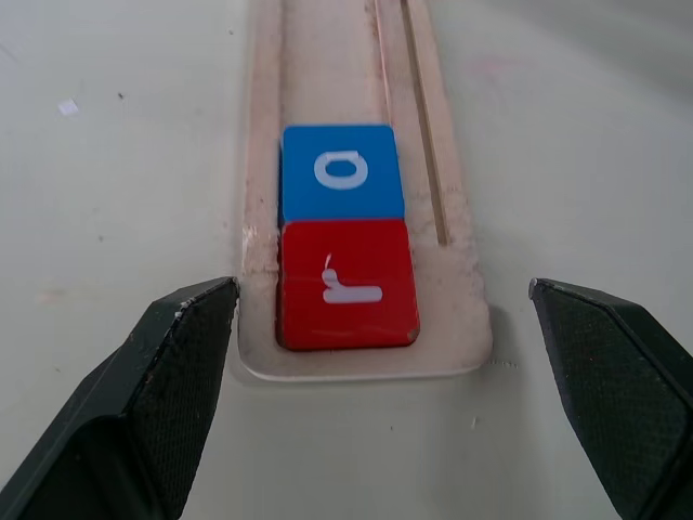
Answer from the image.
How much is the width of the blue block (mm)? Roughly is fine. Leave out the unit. 31
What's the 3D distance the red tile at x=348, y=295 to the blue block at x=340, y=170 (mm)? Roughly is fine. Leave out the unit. 35
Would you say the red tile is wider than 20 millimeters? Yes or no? Yes
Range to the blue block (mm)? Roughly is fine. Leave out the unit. 112
